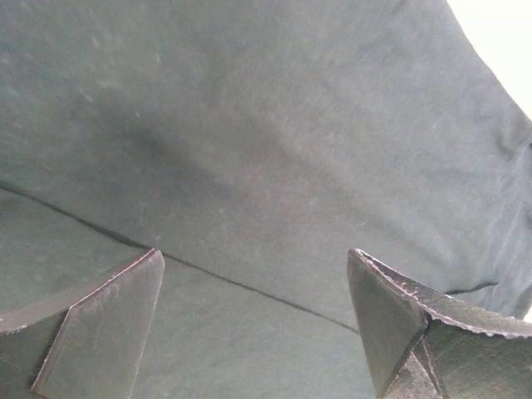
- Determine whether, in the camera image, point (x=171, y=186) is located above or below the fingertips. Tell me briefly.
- Point (x=171, y=186) appears above the fingertips in the camera image.
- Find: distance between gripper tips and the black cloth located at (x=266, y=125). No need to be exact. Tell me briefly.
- Close to 3 inches.
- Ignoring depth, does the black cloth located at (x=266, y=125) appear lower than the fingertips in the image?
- No.
